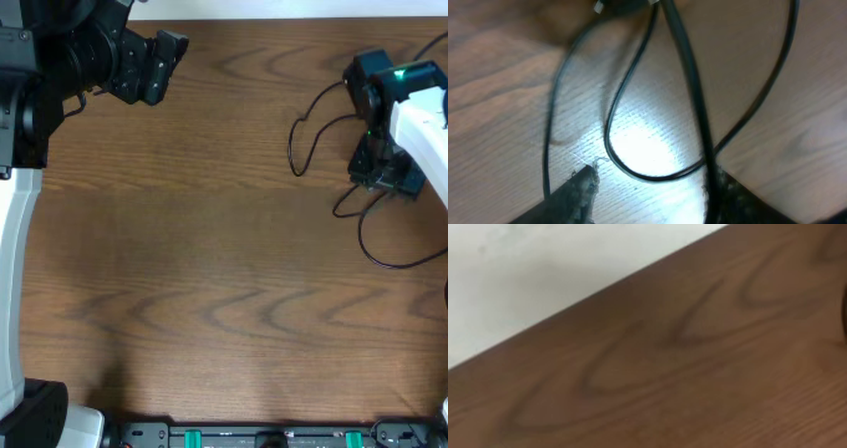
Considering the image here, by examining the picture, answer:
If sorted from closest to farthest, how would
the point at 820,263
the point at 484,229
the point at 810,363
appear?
1. the point at 484,229
2. the point at 810,363
3. the point at 820,263

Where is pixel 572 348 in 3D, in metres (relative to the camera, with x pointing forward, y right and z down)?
(0.592, -0.082, 0.013)

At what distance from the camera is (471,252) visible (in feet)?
1.613

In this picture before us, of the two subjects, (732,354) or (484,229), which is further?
(732,354)

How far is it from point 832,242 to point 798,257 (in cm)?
4.7

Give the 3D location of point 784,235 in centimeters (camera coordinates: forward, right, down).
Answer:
(60.4, 17.2, -12.5)

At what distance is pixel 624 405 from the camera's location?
55.0 cm

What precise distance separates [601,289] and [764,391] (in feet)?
0.766

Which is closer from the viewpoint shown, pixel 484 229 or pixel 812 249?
pixel 484 229

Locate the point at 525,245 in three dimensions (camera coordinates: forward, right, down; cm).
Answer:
(51.2, -11.7, -9.0)

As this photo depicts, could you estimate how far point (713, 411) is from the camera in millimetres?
525

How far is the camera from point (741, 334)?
557 mm

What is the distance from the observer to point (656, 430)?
0.530 m

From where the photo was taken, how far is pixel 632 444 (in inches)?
20.83

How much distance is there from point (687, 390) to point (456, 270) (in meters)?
0.255

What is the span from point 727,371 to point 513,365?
0.242 m

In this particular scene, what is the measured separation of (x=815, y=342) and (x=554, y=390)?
11.43 inches

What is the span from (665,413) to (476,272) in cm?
23.4

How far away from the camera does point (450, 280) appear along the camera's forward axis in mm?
508

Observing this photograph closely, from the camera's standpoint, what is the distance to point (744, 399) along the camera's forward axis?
52.4 cm

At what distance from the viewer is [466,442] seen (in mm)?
567

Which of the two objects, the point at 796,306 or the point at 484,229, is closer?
the point at 484,229

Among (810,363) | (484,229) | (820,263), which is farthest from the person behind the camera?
(820,263)
